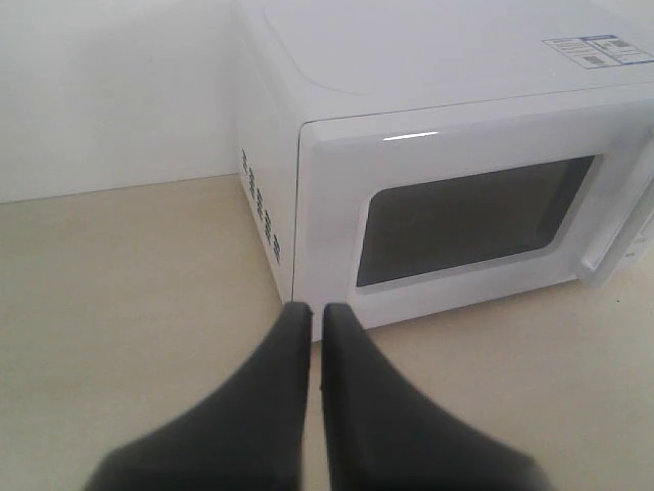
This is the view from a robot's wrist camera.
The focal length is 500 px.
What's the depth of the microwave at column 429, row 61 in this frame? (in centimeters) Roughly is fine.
43

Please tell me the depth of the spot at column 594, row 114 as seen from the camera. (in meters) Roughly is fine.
0.39

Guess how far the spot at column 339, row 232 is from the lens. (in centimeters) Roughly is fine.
40

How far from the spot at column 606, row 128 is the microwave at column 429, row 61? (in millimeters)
151

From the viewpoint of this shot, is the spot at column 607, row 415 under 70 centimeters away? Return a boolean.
True

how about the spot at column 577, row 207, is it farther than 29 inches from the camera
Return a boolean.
False

